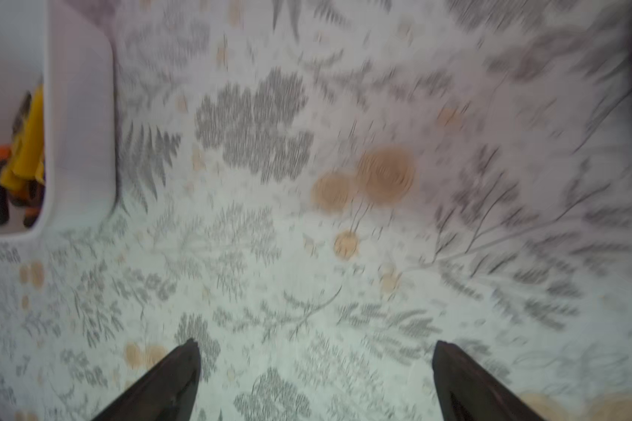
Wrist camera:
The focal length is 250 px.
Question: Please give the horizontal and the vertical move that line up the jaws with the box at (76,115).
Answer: Jog 23.5 cm to the left and 6.3 cm up.

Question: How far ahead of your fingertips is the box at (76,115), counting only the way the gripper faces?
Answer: About 19.9 cm, forward only.

